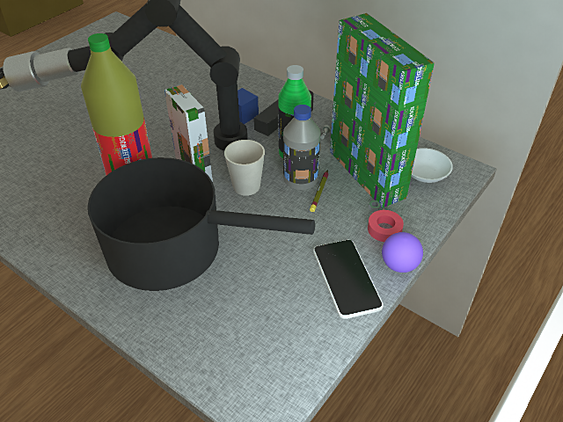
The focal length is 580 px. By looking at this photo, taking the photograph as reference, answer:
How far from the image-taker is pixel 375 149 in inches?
40.27

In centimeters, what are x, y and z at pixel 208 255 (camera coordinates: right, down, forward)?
(-11.9, 7.3, 95.7)

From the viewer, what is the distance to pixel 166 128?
4.087 ft

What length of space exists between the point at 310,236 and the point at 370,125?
0.219 metres

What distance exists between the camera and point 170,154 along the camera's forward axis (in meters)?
1.185

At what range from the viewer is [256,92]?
52.81 inches

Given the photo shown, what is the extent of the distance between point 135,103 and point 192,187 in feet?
0.562

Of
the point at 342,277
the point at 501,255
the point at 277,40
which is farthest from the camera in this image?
the point at 501,255

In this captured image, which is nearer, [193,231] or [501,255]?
[193,231]

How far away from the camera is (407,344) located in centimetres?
185.5

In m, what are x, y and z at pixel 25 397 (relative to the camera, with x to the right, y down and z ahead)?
(-0.756, 0.553, 1.730)

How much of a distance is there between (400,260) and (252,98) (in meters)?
0.514

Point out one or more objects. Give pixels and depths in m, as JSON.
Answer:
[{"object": "bowl", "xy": [431, 165], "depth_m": 1.152}]

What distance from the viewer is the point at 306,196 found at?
3.596ft

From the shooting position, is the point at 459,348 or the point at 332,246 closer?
the point at 332,246

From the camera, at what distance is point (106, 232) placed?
0.996 metres

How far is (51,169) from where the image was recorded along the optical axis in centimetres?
115.4

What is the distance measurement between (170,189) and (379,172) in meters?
0.374
